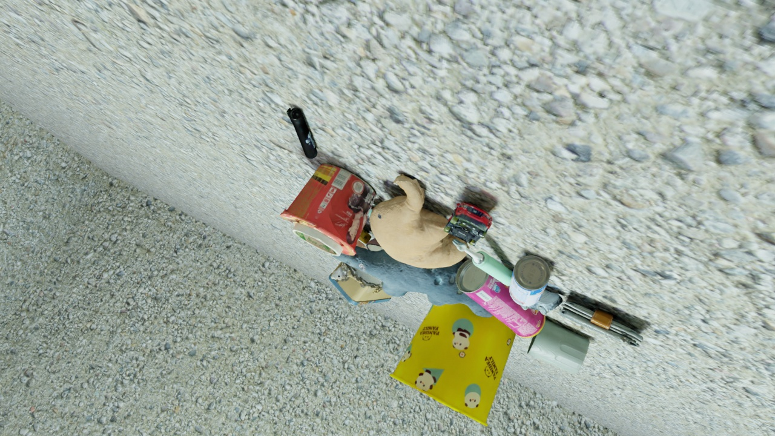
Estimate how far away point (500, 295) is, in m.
0.99
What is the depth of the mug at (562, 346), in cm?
117.5
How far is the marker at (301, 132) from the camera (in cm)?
79.4
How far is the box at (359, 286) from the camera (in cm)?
115.7
